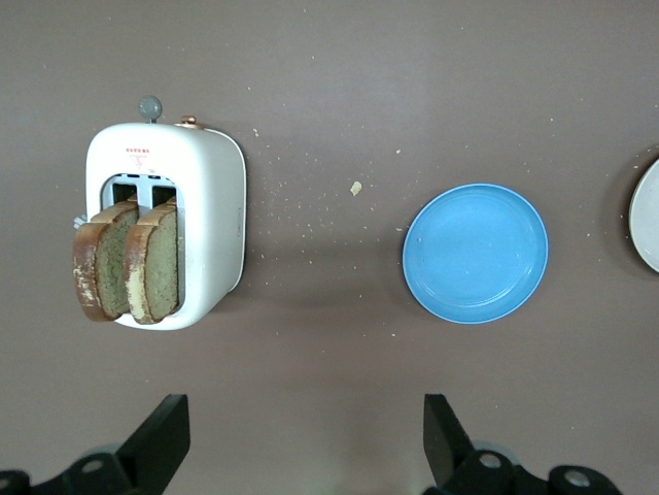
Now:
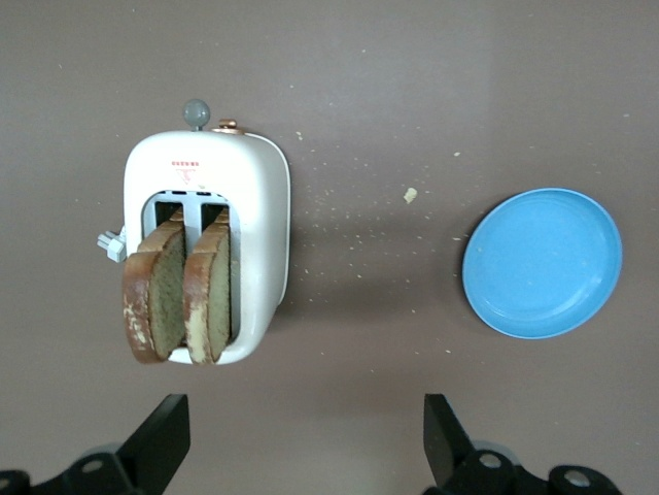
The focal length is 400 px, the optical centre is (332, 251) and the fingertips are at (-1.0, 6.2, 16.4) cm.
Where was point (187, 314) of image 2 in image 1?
[127, 275]
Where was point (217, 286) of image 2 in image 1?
[160, 256]
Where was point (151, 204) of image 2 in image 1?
[109, 185]
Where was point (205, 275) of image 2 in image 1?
[143, 243]
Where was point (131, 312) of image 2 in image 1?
[79, 272]
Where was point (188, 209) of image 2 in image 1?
[141, 191]
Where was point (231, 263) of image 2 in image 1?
[178, 239]
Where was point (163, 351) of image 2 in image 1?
[111, 310]
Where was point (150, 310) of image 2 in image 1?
[97, 272]
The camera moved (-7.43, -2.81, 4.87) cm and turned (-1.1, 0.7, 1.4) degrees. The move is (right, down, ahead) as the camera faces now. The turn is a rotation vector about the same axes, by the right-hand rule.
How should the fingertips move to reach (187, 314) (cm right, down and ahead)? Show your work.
Match in image 1: (127, 275)
Lens distortion: small
With the camera's turn undone = (127, 275) rotated by (1.1, -0.7, -1.4) degrees = (122, 273)
Disparity in x = 122 - 187 = -65 px
Pixels from centre = 122 - 332 = -210 px
Depth = (focal length * move right - pixels from centre * move ahead) / disparity = (400 * (-7.43) - (-210) * 4.87) / (-65) = (-2972 - (-1022.7)) / (-65) = -1949.3 / (-65) = 30.0 cm
Right of the camera = (x - centre x) * depth / focal length = (187 - 332) * 30.0 / 400 = -10.9 cm
Down from the camera = (y - centre y) * depth / focal length = (314 - 251) * 30.0 / 400 = 4.7 cm
From the fingertips = (right, down, depth) - fingertips = (-10.9, 4.7, 30.0) - (-1.0, 6.2, 16.4) = (-9.9, -1.5, 13.6) cm
Between the fingers? no
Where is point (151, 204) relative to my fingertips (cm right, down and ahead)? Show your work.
Match in image 1: (109, 185)
Lens distortion: small
With the camera's turn undone = (109, 185) rotated by (1.1, -0.7, -1.4) degrees = (100, 182)
Disparity in x = 100 - 151 = -51 px
Pixels from centre = 100 - 332 = -232 px
Depth = (focal length * move right - pixels from centre * move ahead) / disparity = (400 * (-7.43) - (-232) * 4.87) / (-51) = (-2972 - (-1129.84)) / (-51) = -1842.16 / (-51) = 36.1 cm
Right of the camera: about -16.5 cm
Down from the camera: about -4.3 cm
From the fingertips = (right, down, depth) - fingertips = (-16.5, -4.3, 36.1) - (-1.0, 6.2, 16.4) = (-15.5, -10.5, 19.7) cm
Between the fingers? no
